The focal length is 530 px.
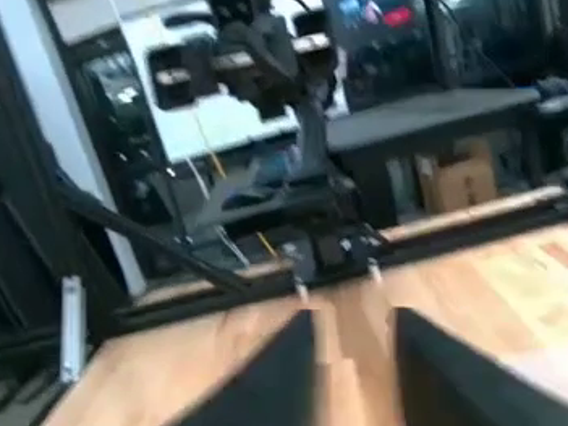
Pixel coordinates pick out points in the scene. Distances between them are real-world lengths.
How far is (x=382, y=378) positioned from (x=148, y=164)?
338.0 cm

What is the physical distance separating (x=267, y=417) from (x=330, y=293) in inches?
25.89

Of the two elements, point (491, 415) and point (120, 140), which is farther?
point (120, 140)

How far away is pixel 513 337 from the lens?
0.490 m

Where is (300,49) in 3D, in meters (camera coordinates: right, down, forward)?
(0.016, -0.157, 0.509)

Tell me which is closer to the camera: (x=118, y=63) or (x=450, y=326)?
(x=450, y=326)

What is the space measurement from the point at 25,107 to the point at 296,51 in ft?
1.375

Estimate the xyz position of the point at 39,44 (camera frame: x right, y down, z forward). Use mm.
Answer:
(-1533, -1056, 3398)

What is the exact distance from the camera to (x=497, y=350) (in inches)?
18.78

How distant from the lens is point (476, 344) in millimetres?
496

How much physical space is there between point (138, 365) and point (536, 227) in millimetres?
577

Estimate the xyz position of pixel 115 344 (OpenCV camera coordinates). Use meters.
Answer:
(-0.242, 0.190, 0.755)

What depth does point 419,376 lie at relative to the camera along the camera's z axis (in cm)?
8.2

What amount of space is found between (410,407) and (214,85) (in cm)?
47.1

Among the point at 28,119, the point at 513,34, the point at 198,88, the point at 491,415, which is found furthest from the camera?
the point at 513,34

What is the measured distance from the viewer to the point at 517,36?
3.326 metres

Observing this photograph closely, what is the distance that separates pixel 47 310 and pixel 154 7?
1.920 meters

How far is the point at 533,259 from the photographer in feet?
2.091

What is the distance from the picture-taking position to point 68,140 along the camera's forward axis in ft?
11.512

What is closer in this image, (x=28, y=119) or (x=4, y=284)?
(x=28, y=119)

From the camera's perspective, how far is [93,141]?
11.992 ft

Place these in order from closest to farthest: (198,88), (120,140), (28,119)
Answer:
(198,88), (28,119), (120,140)

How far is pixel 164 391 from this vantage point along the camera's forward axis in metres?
0.583
